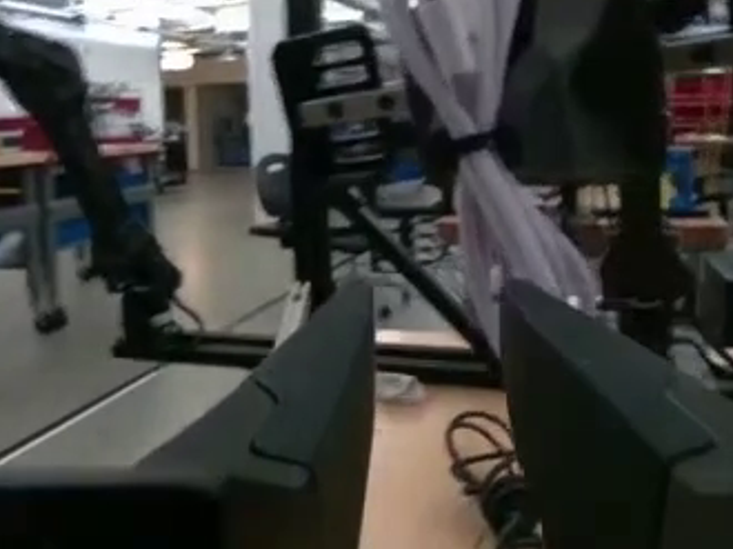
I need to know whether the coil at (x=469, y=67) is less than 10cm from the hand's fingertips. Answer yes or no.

Yes

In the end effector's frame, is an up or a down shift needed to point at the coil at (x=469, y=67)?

Up

